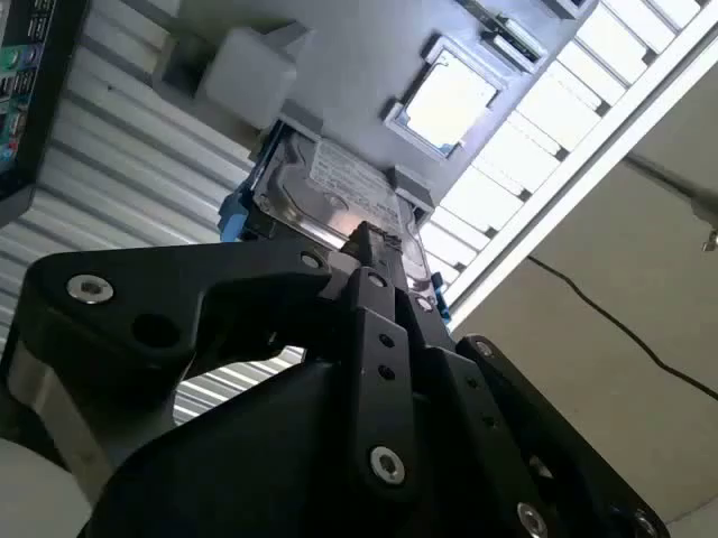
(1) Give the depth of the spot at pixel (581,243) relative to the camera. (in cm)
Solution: 120.2 cm
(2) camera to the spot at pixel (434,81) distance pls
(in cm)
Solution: 28.4 cm
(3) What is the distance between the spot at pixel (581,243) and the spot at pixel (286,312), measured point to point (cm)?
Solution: 126.5 cm
